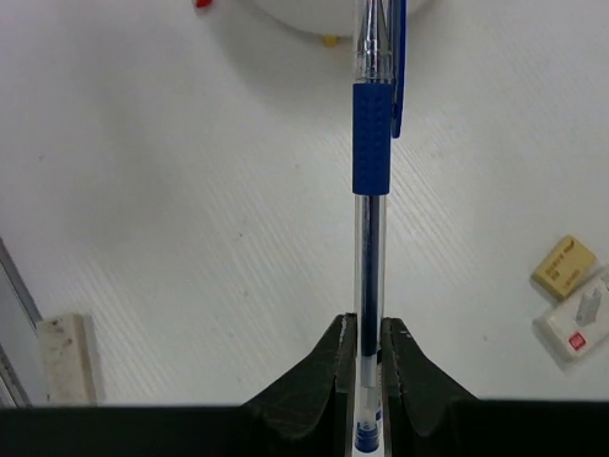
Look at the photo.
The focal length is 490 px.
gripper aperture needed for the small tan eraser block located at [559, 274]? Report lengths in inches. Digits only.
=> 0.9
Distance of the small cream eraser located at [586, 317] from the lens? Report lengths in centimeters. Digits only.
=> 27.2
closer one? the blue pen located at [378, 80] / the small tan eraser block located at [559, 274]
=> blue pen
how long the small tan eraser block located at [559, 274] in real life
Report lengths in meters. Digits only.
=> 0.034
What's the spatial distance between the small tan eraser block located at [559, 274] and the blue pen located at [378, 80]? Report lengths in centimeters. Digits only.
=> 20.1
